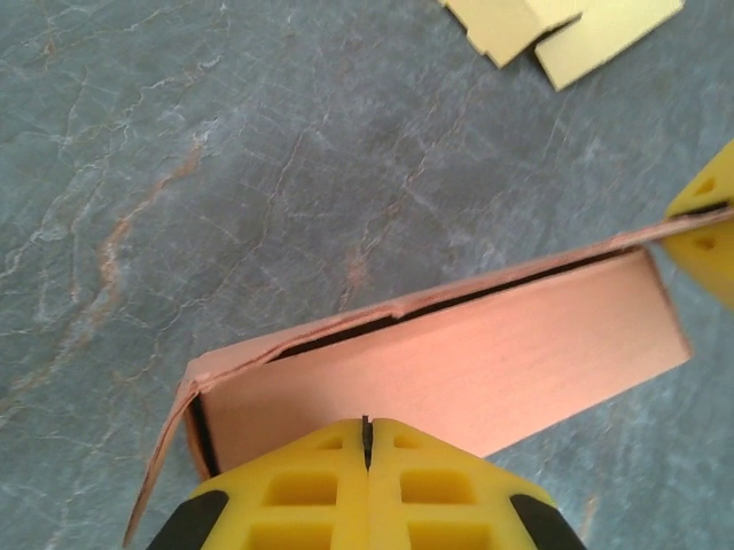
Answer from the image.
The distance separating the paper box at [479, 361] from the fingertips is 0.045 meters.
